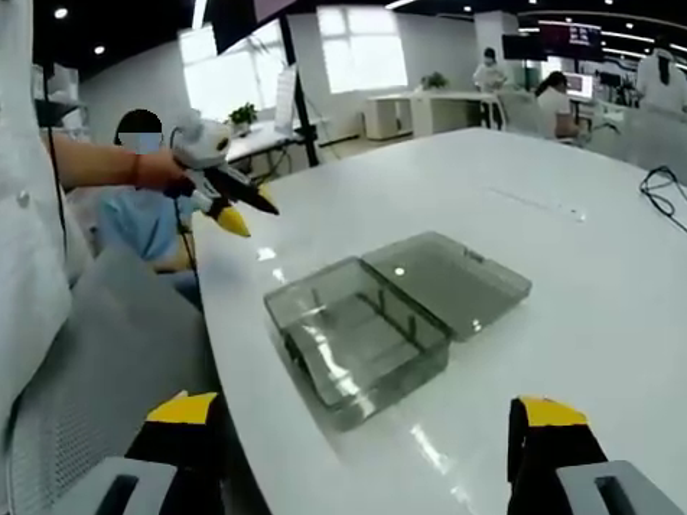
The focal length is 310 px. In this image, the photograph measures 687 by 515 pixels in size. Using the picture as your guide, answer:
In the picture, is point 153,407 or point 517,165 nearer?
point 153,407

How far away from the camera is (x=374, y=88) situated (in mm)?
4911

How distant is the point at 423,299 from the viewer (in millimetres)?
292

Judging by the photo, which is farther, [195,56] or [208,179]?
[195,56]

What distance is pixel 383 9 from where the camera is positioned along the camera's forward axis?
14.068ft

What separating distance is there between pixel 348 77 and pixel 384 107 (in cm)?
93.6

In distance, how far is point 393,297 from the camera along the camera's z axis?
299 millimetres

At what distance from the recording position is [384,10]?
4.309m

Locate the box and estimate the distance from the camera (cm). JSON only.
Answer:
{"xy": [354, 323], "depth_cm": 32.0}

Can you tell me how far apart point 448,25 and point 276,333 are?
6944 mm

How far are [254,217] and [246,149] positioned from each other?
40.0 centimetres

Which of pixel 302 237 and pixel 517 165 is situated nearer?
pixel 302 237

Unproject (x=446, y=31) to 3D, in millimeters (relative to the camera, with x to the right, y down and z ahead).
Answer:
(2012, -4727, 4766)

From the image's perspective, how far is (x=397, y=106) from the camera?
454.8 centimetres

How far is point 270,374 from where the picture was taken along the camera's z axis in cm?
28.0

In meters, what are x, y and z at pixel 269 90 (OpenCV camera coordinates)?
(-1.242, -2.697, 4.308)

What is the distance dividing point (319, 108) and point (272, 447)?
5.272 meters

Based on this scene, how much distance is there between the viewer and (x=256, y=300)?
38.9 cm
